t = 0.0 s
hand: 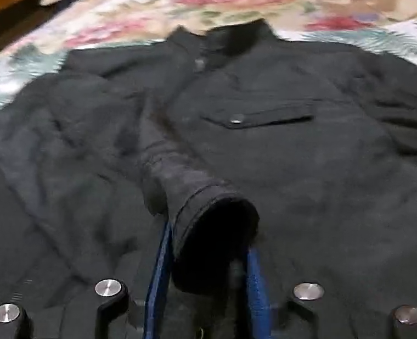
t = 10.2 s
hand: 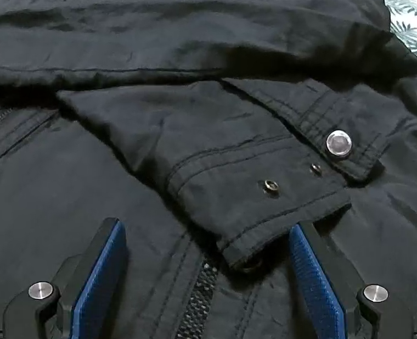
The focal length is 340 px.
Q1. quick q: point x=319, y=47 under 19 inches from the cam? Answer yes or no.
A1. yes

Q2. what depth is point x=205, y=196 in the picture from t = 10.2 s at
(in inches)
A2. The depth is 5.2 inches.

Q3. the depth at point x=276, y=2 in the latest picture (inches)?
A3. Roughly 8.6 inches from the viewpoint.

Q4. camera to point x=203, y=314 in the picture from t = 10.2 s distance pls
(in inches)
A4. Maybe 4.5 inches.

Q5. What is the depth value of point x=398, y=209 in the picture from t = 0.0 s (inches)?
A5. Maybe 7.7 inches.

